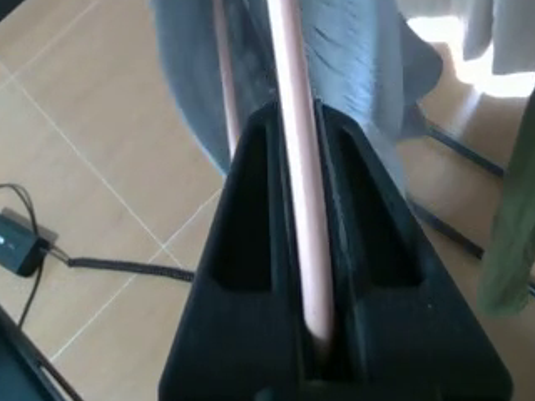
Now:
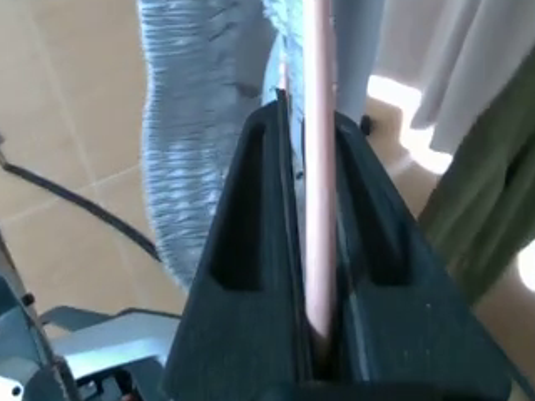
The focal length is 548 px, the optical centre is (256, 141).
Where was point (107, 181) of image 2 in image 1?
[175, 237]
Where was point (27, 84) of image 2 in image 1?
[56, 169]
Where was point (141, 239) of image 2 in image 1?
hidden
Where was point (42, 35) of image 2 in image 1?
[51, 114]
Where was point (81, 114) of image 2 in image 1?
[120, 179]
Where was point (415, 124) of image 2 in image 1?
[468, 55]
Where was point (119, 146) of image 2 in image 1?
[171, 197]
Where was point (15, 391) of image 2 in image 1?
out of view
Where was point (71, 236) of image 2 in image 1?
[161, 309]
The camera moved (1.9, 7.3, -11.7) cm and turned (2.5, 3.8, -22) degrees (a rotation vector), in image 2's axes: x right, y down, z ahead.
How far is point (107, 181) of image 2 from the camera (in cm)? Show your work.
Match in image 1: (175, 237)
Lens distortion: small
Corrected for the turn = (175, 237) rotated by (-2.5, -3.8, 22) degrees = (102, 218)
Shift in y = 218 - 181 = 37 px
Pixels from centre = 218 - 141 = 77 px
Depth = (focal length × move down - pixels from centre × move ahead) / shift = (548 × 7.3 - 77 × (-11.7)) / 37 = (4000.4 - (-900.9)) / 37 = 4901.3 / 37 = 132.5 cm
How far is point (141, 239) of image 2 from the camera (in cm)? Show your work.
Match in image 1: hidden, so can't triangulate
Depth by eye ≈ 123.5 cm
